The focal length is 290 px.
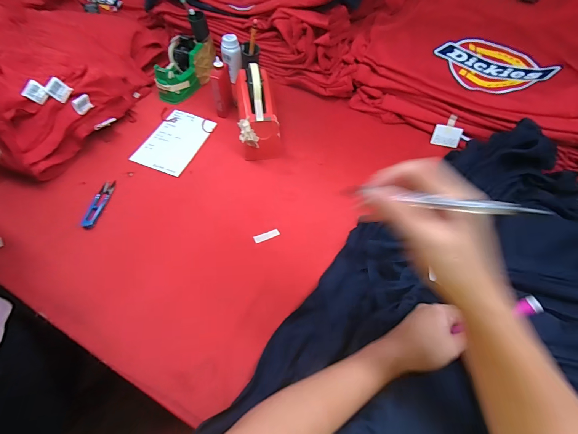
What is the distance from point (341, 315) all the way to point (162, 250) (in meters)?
0.317

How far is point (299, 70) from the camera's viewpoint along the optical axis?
690 millimetres

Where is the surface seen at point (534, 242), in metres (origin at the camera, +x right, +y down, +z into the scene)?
(0.387, 0.041, 0.457)

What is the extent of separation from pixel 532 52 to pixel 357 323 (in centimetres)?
66.8

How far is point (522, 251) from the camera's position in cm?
44.8

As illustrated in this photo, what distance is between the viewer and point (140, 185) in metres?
0.549

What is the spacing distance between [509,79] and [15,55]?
3.188 feet

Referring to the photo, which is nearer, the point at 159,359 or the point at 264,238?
the point at 159,359

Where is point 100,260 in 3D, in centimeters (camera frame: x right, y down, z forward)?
(-30.8, 7.1, 47.3)

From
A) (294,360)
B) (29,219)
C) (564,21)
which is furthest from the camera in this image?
(564,21)

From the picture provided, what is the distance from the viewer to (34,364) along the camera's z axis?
922mm

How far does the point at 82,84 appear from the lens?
1.789ft

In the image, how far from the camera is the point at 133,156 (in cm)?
57.9

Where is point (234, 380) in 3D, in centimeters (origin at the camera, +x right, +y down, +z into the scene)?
(-7.4, 22.3, 39.4)

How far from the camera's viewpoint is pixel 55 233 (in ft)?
1.564

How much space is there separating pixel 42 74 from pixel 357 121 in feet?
2.156

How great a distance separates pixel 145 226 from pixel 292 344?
0.327m

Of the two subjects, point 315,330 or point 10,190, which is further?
point 10,190

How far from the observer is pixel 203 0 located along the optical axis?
708 millimetres

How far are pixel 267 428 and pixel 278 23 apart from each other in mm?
719

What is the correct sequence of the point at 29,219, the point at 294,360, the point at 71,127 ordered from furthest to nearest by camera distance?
the point at 71,127
the point at 29,219
the point at 294,360

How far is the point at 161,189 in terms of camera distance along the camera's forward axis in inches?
21.69

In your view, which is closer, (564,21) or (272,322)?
(272,322)
